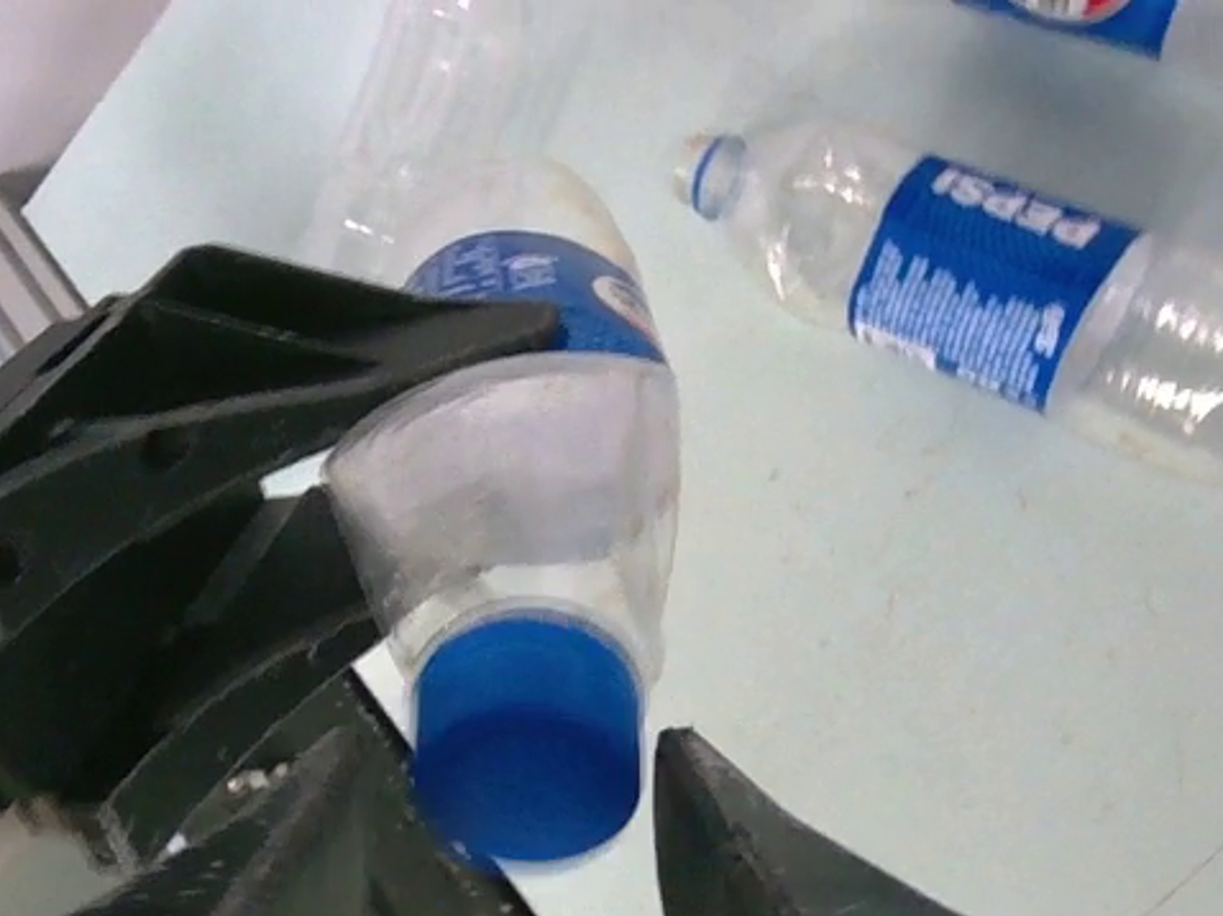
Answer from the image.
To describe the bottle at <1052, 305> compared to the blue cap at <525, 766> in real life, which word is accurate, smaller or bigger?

Bigger

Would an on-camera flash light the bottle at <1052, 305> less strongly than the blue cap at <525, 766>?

Yes

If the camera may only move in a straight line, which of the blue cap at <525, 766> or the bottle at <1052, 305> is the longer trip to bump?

The bottle

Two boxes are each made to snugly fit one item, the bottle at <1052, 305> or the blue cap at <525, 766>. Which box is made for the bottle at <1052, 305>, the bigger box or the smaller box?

The bigger box

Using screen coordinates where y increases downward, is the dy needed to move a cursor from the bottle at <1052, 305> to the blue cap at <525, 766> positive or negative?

Positive

